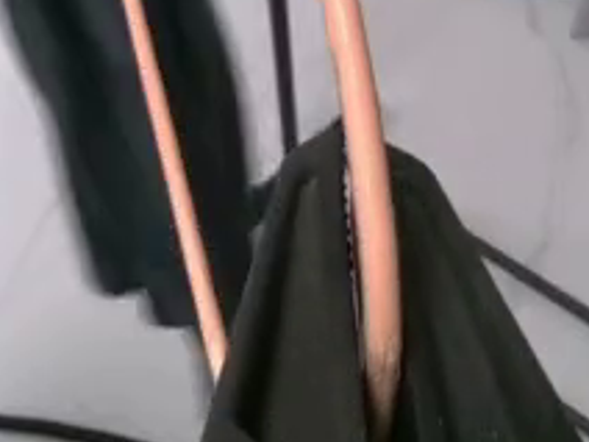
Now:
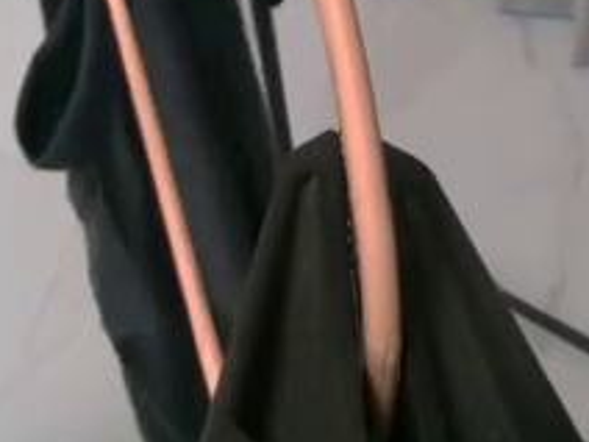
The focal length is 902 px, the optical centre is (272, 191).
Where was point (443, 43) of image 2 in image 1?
[447, 4]
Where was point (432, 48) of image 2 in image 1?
[436, 9]
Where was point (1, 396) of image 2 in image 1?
out of view
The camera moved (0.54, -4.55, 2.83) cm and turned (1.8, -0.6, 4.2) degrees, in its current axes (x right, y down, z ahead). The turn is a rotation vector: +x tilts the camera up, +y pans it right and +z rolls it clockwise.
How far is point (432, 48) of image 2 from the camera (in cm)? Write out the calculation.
In image 1: (436, 9)
Lens distortion: small
With the camera's turn undone = (436, 9) rotated by (-1.8, 0.6, -4.2) degrees = (432, 26)
Parallax in y = 26 - 48 = -22 px
Pixels from centre = 26 - 191 = -165 px
Depth = (focal length * move down - pixels from centre * move ahead) / parallax = (902 * (-4.55) - (-165) * 2.83) / (-22) = (-4104.1 - (-466.95)) / (-22) = -3637.15 / (-22) = 165.3 cm
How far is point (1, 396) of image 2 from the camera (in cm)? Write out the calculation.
In image 1: out of view, so can't triangulate
Depth ≈ 128.9 cm
